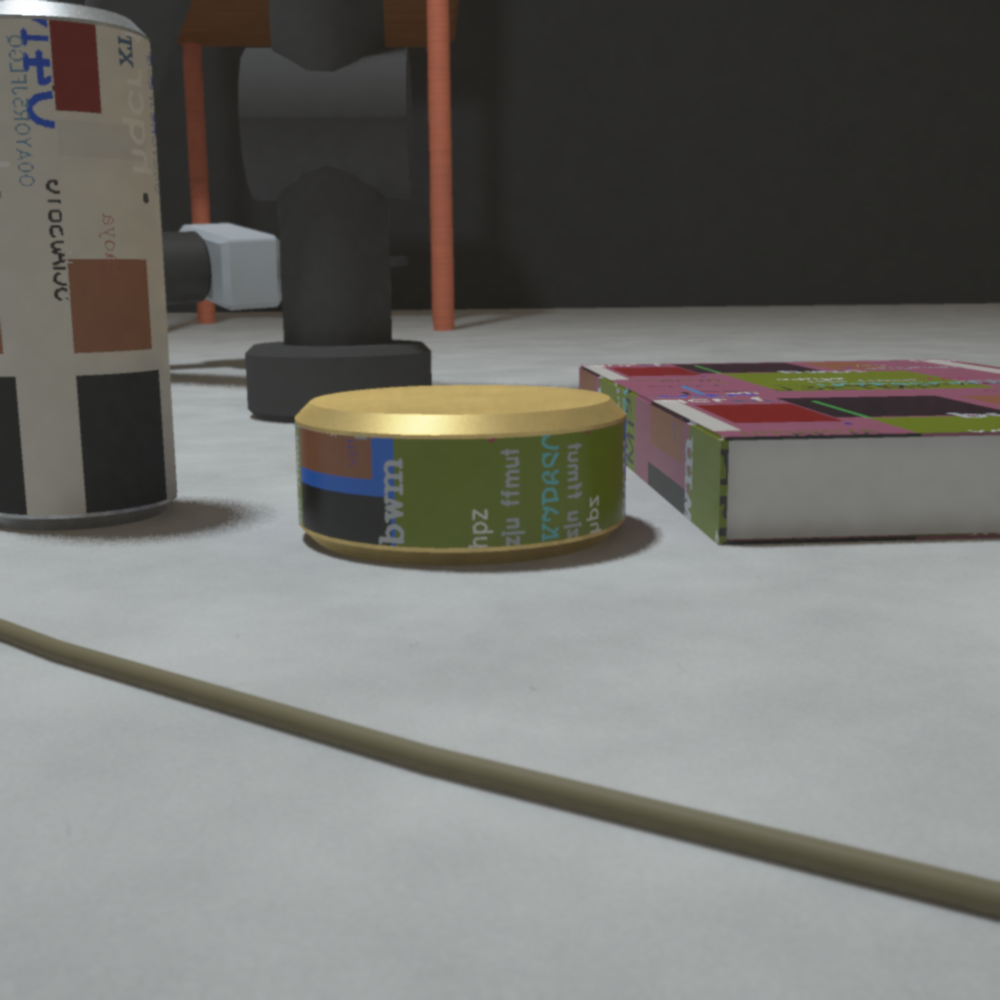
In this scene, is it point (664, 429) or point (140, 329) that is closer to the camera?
point (140, 329)

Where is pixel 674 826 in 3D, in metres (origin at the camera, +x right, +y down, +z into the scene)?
(0.020, 0.038, 0.138)

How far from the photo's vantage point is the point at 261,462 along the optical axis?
43.2 centimetres

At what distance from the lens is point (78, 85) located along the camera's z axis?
0.969ft

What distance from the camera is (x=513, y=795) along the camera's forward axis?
151mm

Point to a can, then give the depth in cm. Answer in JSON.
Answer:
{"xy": [461, 472], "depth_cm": 26.4}

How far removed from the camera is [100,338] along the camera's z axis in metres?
0.307

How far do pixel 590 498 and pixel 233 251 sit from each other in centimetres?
64.1

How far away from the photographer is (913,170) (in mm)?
2651

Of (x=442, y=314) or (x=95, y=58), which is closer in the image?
(x=95, y=58)

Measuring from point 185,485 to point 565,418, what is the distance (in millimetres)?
162

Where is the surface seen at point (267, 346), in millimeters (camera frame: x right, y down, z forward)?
(-110, -73, 559)

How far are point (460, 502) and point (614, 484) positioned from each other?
0.044 metres

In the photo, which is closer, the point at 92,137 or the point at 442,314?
the point at 92,137

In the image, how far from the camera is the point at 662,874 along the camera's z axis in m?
0.130

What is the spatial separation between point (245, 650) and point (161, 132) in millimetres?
2562

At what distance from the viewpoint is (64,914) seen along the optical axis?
0.405 feet

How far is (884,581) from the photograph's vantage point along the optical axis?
0.254 m
